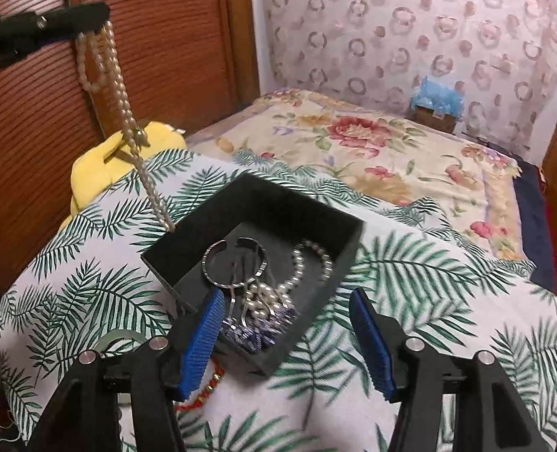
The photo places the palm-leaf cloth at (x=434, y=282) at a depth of 203 millimeters.
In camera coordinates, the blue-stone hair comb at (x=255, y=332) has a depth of 179 millimeters.
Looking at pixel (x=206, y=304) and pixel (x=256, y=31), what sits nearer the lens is pixel (x=206, y=304).
